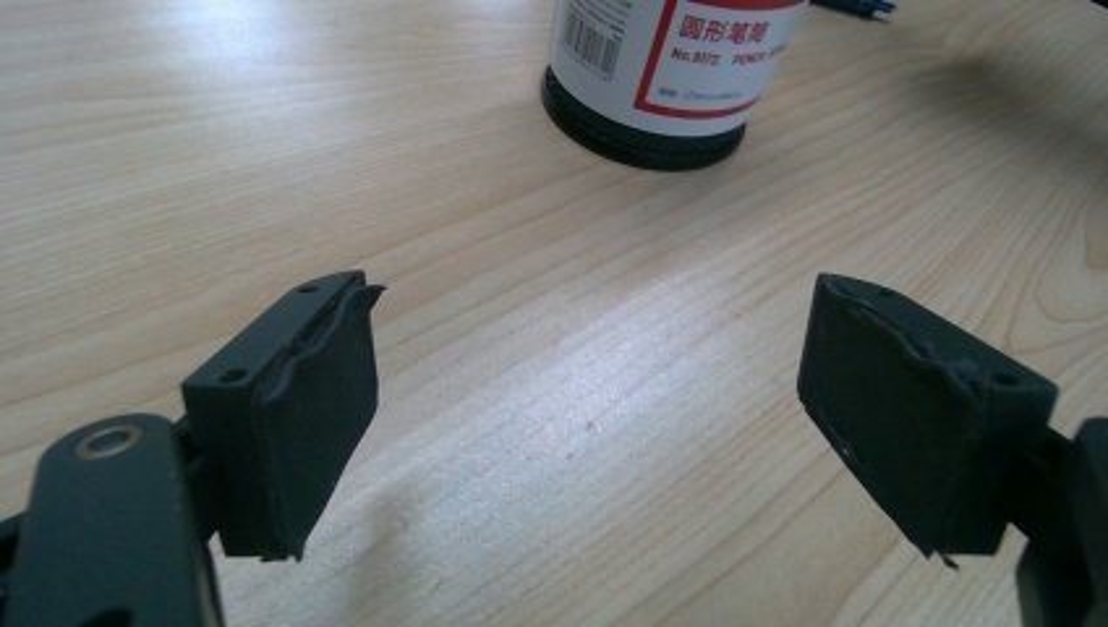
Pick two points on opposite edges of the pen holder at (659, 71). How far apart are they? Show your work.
Real span: about 7.9 cm
Edge pixels: (542, 84), (764, 84)
Span in the image = 764 - 542 = 222 px
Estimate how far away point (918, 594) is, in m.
0.130
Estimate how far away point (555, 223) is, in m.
0.183
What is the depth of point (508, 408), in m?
0.143
